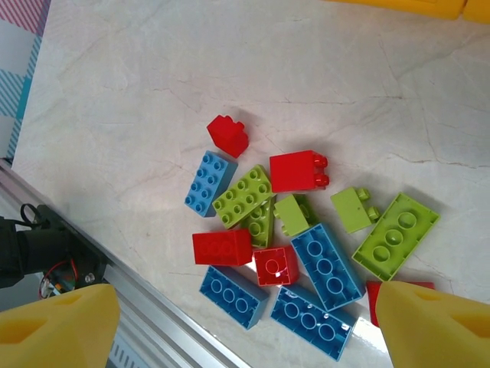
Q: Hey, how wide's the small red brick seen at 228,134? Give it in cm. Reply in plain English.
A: The width across the small red brick seen at 228,134 works out to 4.3 centimeters.
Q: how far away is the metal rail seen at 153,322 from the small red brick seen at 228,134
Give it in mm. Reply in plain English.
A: The Euclidean distance from the small red brick seen at 228,134 to the metal rail seen at 153,322 measures 250 millimeters.
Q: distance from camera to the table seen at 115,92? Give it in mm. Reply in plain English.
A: The distance between the lens and the table seen at 115,92 is 432 millimeters.
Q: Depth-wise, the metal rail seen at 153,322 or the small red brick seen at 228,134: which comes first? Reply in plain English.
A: Of the metal rail seen at 153,322 and the small red brick seen at 228,134, the shallower in depth is the small red brick.
